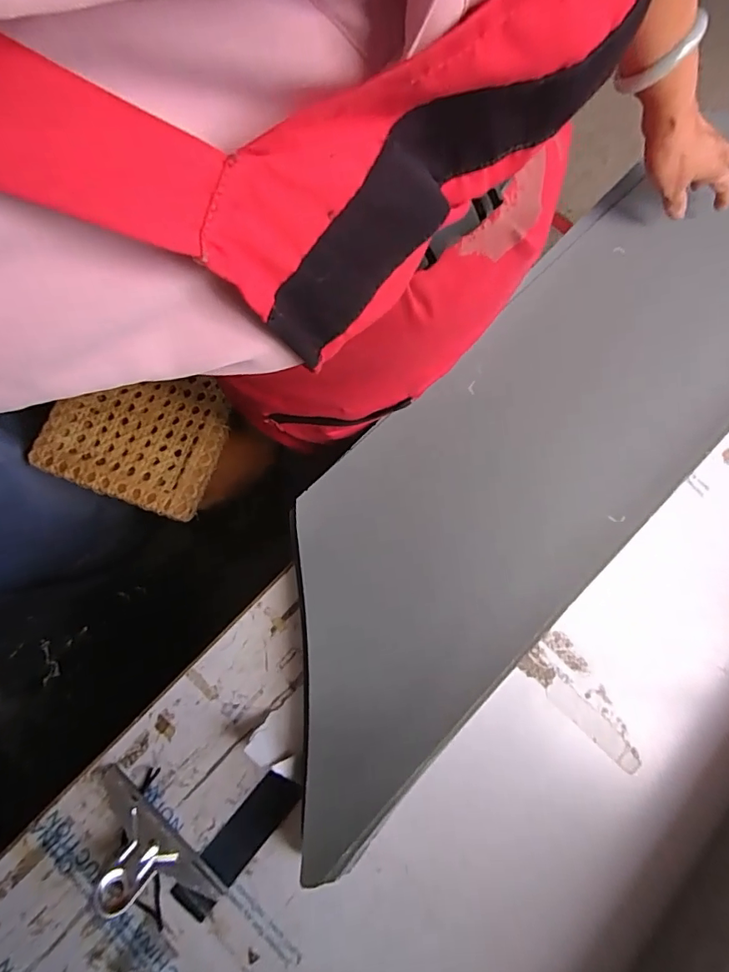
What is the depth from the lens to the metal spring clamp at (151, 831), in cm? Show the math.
Opposite edges: (103, 768), (220, 898)
Real size across the view ≈ 15.4 cm
Apparent size = √((220 - 103)² + (898 - 768)²) = 175 px
Focal length ≈ 490 px
Distance from the camera = focal length · real size / apparent size = 490 · 15.4 / 175 = 43.1 cm
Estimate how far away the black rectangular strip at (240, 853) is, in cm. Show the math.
Opposite edges: (289, 779), (184, 908)
Real size across the view ≈ 15.4 cm
Apparent size = √((289 - 184)² + (908 - 779)²) = 166 px
Distance from the camera = focal length · real size / apparent size = 490 · 15.4 / 166 = 45.5 cm
